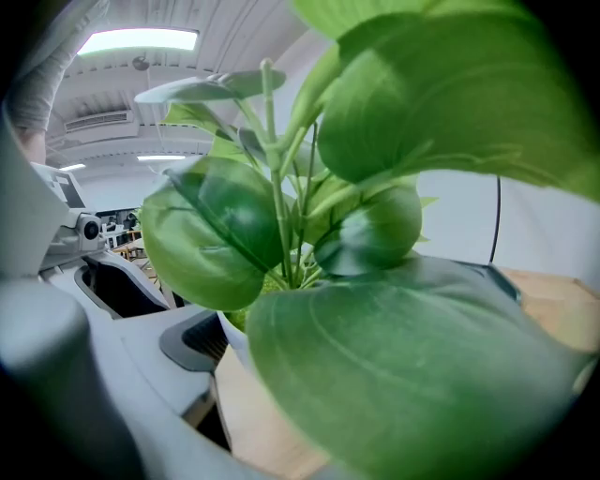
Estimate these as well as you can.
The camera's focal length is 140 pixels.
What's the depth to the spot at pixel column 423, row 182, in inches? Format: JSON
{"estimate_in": 17.5}
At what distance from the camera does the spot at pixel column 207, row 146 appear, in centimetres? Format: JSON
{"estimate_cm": 287.1}
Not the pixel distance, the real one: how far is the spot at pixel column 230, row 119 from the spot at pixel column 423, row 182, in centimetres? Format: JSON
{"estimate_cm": 277.6}
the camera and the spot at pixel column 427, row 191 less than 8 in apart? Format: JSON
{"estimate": false}
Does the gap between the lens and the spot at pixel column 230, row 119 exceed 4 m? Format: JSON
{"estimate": false}
